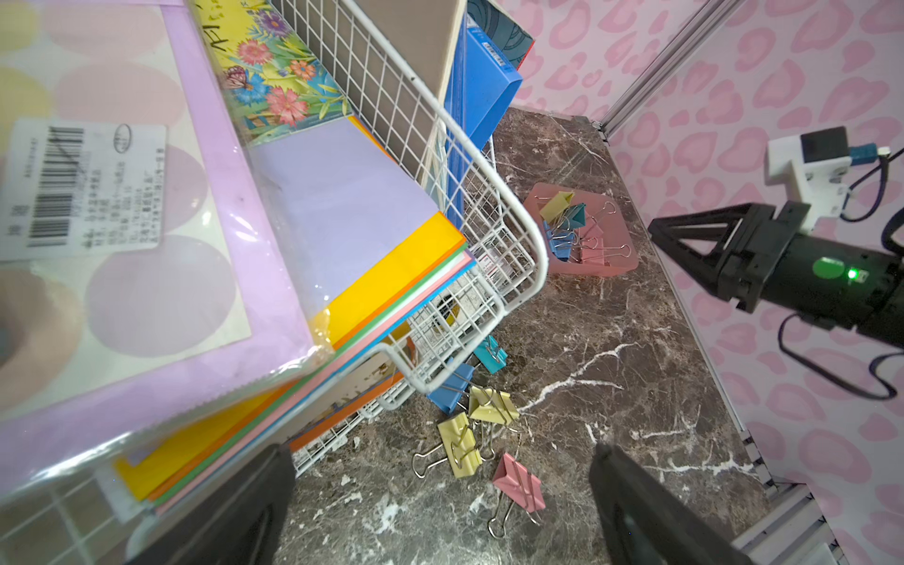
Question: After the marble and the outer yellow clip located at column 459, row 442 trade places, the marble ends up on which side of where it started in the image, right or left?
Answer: left

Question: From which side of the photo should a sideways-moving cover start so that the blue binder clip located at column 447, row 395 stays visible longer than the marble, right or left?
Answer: right

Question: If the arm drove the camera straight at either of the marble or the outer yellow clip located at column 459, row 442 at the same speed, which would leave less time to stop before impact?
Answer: the outer yellow clip

